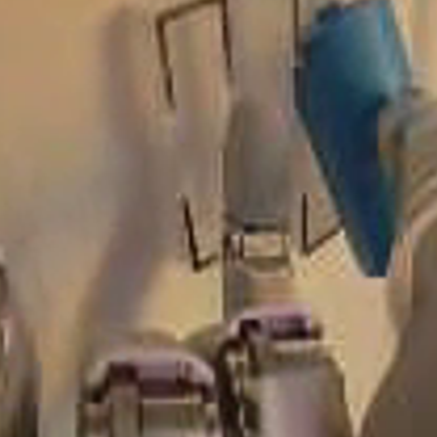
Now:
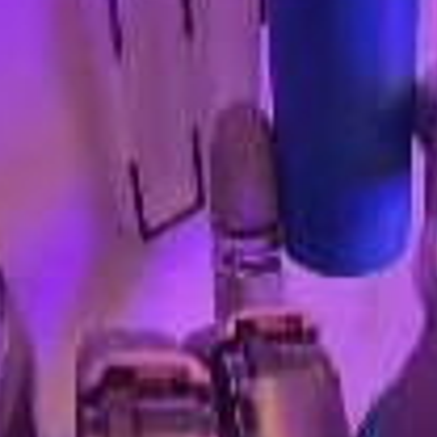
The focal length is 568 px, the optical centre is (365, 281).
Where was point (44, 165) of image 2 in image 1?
[103, 210]
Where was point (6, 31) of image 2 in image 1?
[66, 90]
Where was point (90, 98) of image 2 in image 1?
[142, 145]
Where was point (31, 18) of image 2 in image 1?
[88, 77]
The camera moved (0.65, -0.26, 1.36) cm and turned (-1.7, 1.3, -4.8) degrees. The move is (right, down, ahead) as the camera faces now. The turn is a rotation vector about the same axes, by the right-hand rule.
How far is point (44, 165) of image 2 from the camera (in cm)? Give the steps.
In image 1: (103, 210)
Lens distortion: too large to triangulate
Depth ~ 11.4 cm
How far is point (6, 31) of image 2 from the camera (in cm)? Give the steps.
In image 1: (66, 90)
Lens distortion: too large to triangulate
Depth ~ 9.5 cm
